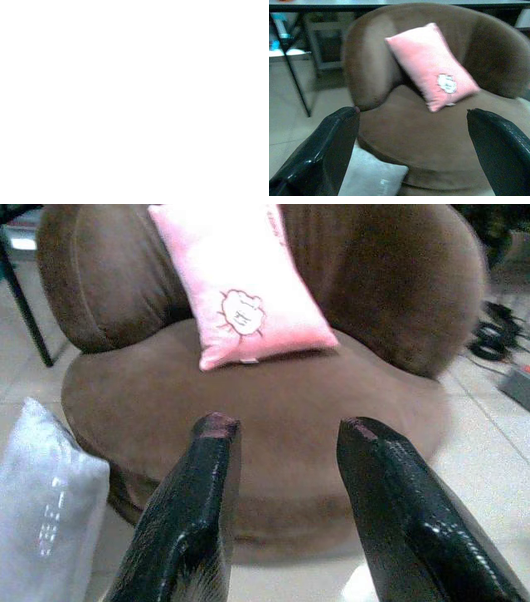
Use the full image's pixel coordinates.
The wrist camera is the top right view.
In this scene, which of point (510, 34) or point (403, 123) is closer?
point (403, 123)

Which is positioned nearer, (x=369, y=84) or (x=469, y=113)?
(x=469, y=113)

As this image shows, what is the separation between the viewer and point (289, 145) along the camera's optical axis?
98.5 cm

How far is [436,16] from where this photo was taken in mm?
845

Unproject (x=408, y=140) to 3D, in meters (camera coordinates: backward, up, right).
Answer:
(-0.564, -0.144, 0.026)

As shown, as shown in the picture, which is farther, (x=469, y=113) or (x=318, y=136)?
(x=469, y=113)

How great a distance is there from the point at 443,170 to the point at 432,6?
77.8 cm

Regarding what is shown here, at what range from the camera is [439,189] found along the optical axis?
0.62 meters

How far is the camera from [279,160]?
0.91 metres

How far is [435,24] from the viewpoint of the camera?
2.757 ft

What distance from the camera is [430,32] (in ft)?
2.46

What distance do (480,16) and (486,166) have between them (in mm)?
968

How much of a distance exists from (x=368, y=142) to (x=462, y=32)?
708 mm

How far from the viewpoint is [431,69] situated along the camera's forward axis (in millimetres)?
658

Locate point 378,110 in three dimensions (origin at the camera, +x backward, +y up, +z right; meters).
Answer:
(-0.689, -0.052, -0.094)

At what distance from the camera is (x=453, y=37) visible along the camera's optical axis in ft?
2.81

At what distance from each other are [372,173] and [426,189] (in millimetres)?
253
